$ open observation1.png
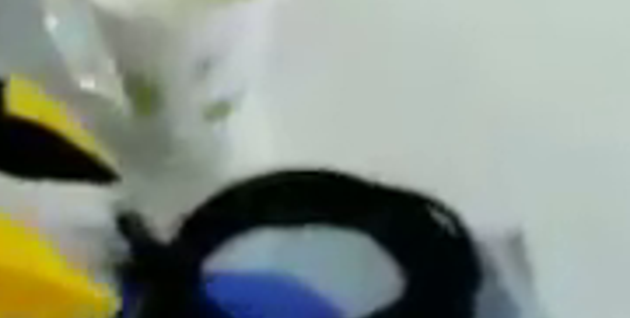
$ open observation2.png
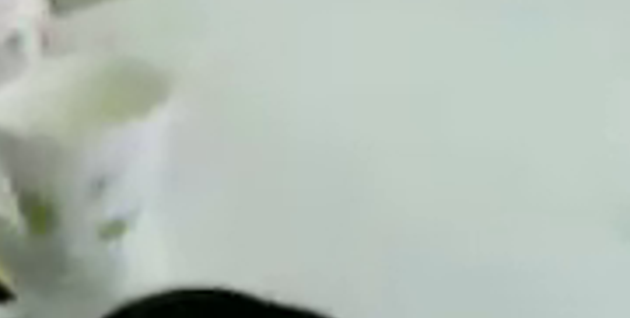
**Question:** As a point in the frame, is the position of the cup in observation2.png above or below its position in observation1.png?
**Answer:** below

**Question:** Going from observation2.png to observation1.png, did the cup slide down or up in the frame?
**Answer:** up

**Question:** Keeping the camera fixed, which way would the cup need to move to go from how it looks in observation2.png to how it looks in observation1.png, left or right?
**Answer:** right

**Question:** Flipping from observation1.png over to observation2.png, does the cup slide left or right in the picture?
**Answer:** left

